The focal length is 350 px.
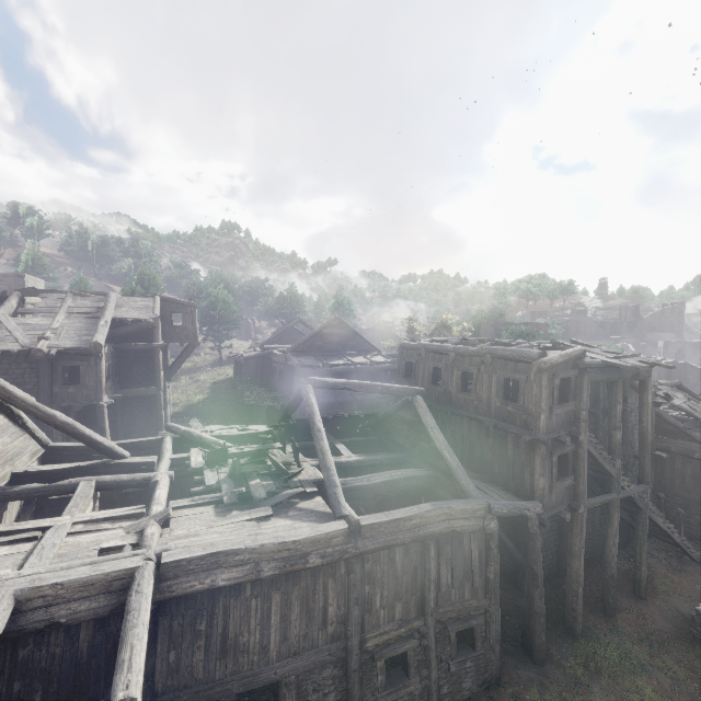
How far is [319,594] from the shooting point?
8828mm

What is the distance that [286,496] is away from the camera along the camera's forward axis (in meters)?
10.4

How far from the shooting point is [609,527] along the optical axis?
14.5 m

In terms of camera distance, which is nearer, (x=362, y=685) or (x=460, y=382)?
(x=362, y=685)

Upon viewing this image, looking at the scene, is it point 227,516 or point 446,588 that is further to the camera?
point 446,588

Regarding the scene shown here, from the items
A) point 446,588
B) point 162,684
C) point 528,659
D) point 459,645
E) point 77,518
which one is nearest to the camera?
point 162,684

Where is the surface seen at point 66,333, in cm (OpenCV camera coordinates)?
(-1453, -87, 1792)

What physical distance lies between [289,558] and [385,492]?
4626 millimetres

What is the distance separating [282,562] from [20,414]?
10.1m

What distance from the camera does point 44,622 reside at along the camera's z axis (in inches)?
257

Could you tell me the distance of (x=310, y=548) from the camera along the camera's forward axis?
28.5ft

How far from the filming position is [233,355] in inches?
1218

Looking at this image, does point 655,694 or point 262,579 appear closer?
point 262,579

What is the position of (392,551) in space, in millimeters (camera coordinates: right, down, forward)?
(1160, 5528, 9641)

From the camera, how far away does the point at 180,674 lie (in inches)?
297

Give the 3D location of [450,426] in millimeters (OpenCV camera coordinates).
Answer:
(4705, 3573, 16453)

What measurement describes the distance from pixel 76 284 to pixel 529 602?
174 feet

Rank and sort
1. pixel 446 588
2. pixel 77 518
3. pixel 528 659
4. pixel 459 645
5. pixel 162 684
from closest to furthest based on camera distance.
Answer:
pixel 162 684, pixel 77 518, pixel 446 588, pixel 459 645, pixel 528 659

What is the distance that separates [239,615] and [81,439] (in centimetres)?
796

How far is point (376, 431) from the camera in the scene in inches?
693

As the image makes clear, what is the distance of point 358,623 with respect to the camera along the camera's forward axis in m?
9.09

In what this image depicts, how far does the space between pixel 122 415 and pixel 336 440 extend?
51.0ft

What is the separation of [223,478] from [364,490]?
4595 mm
